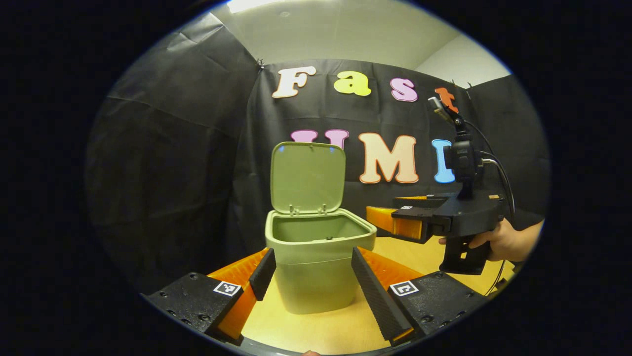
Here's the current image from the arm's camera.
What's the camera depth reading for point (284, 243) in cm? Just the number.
20

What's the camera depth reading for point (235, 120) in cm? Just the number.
70

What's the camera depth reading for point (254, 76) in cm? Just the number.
76

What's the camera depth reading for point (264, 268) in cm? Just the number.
10

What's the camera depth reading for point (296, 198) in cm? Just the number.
38

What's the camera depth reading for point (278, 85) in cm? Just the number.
80

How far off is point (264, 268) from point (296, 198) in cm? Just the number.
28

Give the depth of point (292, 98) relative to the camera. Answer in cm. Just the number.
80

